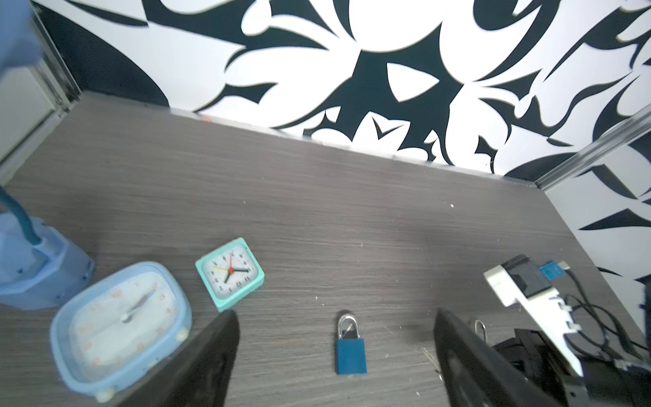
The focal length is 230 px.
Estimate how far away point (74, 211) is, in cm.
28.4
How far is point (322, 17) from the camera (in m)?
0.361
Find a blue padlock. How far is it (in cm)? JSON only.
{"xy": [351, 349], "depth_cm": 28.4}
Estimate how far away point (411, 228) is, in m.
0.445
